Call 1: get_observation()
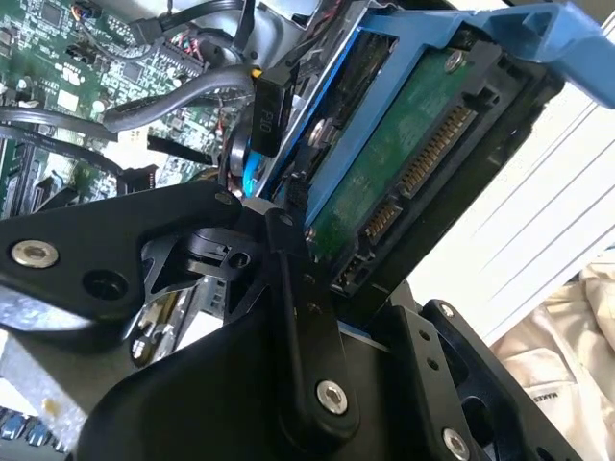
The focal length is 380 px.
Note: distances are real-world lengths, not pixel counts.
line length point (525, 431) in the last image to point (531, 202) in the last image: 34.0 cm
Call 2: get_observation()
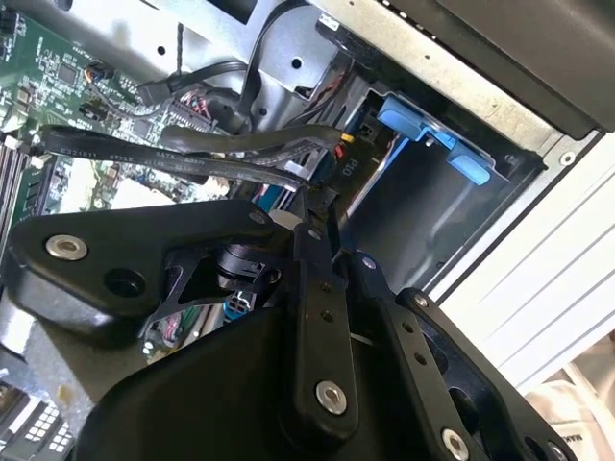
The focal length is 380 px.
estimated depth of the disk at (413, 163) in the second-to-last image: 9.3 cm
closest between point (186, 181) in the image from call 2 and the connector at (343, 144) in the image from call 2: the connector at (343, 144) in the image from call 2
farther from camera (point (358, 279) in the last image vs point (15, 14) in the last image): point (15, 14) in the last image
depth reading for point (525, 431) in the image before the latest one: 8.1 cm
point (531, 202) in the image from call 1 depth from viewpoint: 36.6 cm
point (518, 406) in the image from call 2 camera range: 8.5 cm
